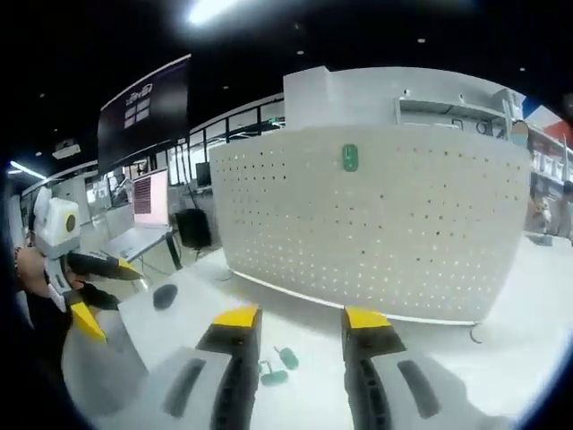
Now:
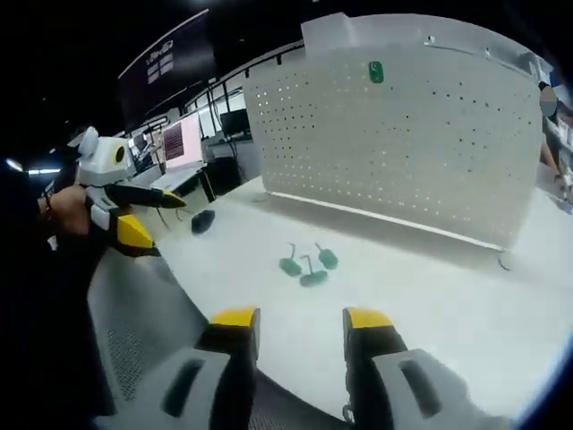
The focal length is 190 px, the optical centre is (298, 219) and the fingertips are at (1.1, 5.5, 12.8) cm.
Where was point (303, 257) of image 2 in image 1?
[262, 362]
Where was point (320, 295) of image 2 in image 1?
[282, 394]
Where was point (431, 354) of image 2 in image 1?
out of view
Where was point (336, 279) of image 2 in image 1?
[297, 379]
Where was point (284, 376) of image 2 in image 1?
out of view
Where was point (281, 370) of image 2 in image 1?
out of view
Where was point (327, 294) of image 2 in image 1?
[288, 394]
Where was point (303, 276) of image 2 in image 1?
[263, 375]
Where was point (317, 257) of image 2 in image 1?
[277, 356]
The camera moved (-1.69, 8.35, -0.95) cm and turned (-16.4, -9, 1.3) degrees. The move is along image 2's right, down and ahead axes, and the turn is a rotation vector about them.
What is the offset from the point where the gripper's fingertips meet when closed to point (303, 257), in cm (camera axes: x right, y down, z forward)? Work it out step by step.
In image 1: (262, 362)
Lens distortion: too large to triangulate
Depth ≈ 34.5 cm
Right of the camera = (x − centre x) × depth / focal length = (303 − 298) × 34.5 / 190 = 0.9 cm
Down from the camera = (y − centre y) × depth / focal length = (257 − 219) × 34.5 / 190 = 6.9 cm
From the fingertips = (right, down, depth) − fingertips = (0.9, 6.9, 34.5) − (1.1, 5.5, 12.8) = (-0.2, 1.4, 21.7) cm
Between the fingers? no
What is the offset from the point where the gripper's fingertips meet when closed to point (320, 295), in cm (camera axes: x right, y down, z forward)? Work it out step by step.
In image 1: (282, 394)
Lens distortion: too large to triangulate
Depth ≈ 27.2 cm
Right of the camera ≈ 3.3 cm
Down from the camera ≈ 11.5 cm
From the fingertips = (right, down, depth) − fingertips = (3.3, 11.5, 27.2) − (1.1, 5.5, 12.8) = (2.2, 6.0, 14.4) cm
Between the fingers? no
